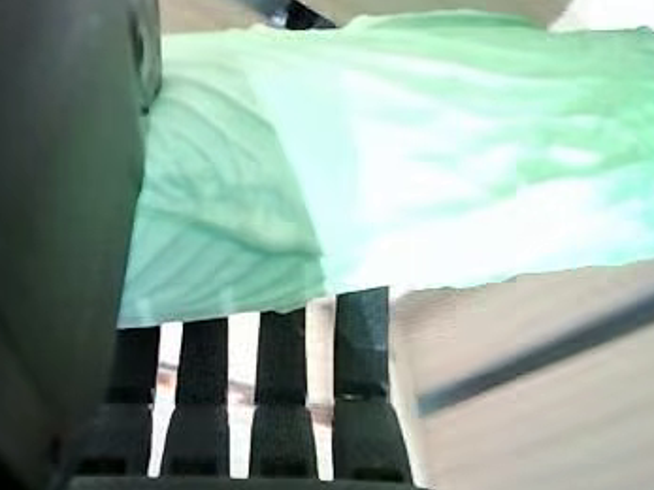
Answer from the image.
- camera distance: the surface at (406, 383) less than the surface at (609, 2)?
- no
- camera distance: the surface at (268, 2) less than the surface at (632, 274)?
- yes
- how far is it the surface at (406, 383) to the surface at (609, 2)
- 17.8 cm
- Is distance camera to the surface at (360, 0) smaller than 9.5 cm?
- no
